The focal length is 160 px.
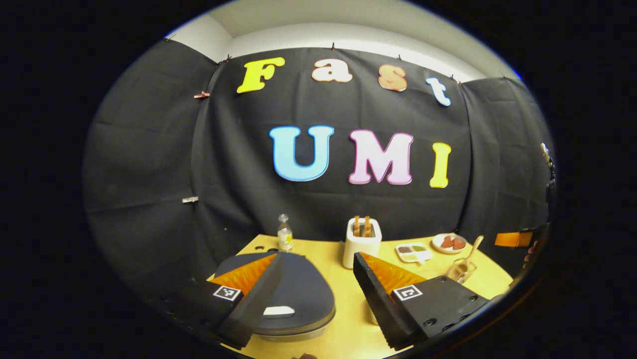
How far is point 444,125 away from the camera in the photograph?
2.317 feet

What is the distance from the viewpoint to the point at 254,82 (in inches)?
30.08

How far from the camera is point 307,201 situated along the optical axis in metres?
0.82

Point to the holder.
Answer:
[460,269]

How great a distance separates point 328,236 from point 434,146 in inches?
33.92

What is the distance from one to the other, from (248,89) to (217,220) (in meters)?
0.95

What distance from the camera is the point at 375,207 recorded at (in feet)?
2.65

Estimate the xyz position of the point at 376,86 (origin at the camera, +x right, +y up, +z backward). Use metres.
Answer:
(0.339, 0.635, -0.732)

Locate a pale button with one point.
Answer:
(278, 311)

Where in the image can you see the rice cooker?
(301, 289)

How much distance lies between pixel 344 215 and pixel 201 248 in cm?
92.8

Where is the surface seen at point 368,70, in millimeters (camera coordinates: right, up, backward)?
(307, 776, -718)

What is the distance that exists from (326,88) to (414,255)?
1079mm

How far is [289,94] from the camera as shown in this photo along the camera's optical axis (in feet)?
2.55

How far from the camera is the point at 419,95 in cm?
69.9

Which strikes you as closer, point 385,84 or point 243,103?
point 385,84

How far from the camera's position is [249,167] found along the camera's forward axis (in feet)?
2.65

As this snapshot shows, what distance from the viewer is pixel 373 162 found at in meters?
0.79
